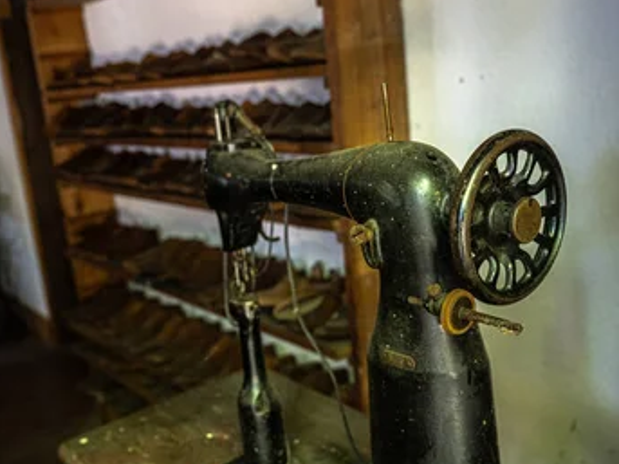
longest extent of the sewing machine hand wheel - 15 centimeters.
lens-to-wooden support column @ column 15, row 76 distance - 268 centimeters.
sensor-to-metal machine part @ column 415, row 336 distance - 82 centimeters.
